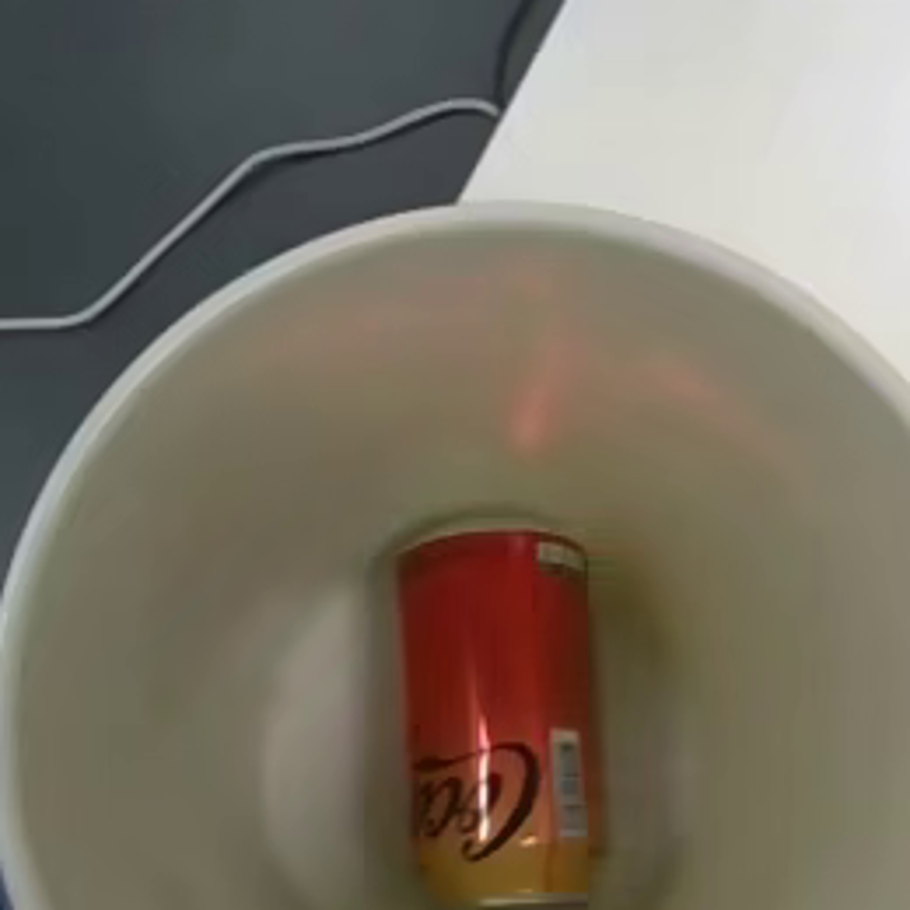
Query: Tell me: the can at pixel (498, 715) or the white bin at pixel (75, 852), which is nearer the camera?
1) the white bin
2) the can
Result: 1
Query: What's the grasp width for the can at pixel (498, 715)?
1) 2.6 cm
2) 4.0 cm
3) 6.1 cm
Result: 3
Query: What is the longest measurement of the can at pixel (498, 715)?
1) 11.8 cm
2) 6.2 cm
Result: 1
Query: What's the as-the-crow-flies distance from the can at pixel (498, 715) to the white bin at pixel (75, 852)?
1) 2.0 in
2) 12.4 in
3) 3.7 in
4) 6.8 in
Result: 4
